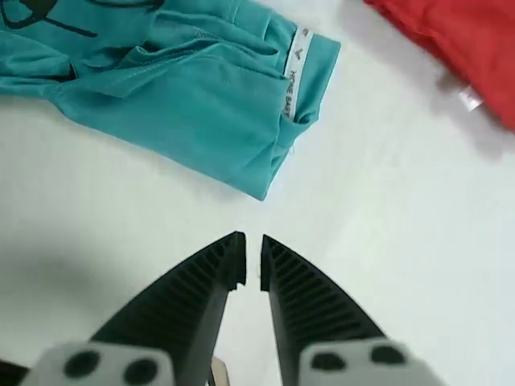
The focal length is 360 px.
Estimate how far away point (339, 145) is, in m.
0.248
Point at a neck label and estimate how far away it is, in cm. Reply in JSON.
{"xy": [297, 60], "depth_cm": 23.0}
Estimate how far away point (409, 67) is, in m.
0.241
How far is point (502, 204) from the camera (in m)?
0.263
